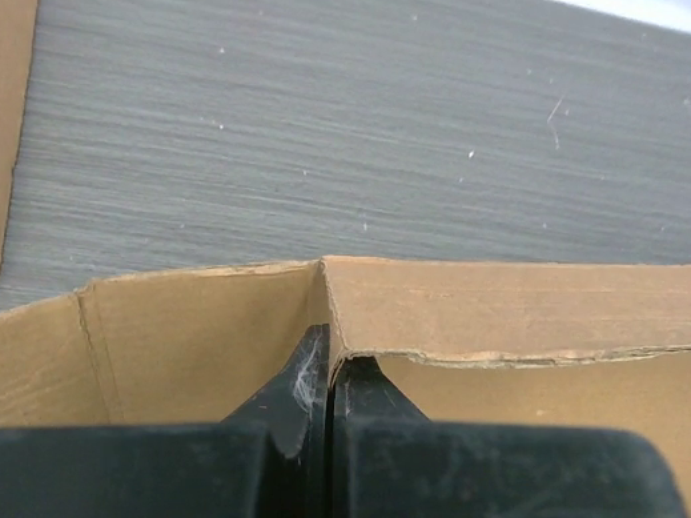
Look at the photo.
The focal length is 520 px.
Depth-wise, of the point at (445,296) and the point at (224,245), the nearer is the point at (445,296).
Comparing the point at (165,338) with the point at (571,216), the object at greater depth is the point at (571,216).
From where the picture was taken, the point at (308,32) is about 42.0cm away.
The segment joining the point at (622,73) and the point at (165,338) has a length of 48.8cm.
